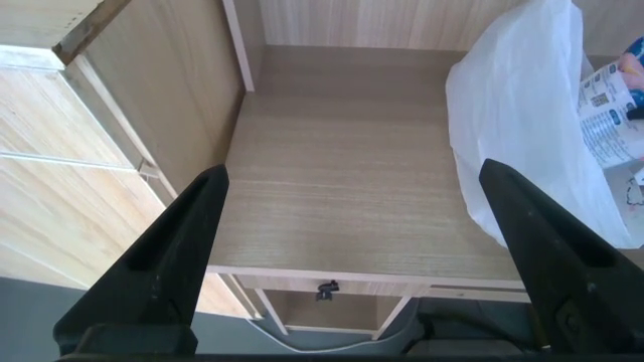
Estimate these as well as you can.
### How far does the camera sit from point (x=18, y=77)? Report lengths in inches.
It's 10.0 inches away.

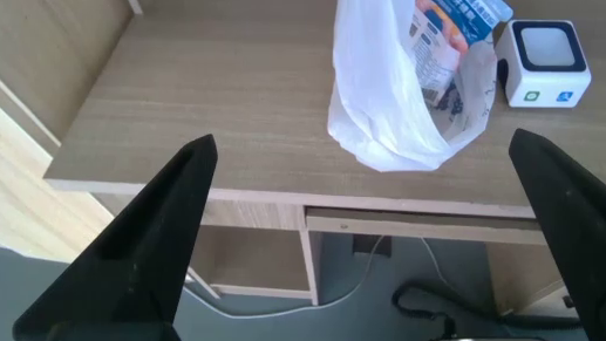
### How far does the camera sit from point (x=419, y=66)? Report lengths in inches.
It's 18.9 inches away.

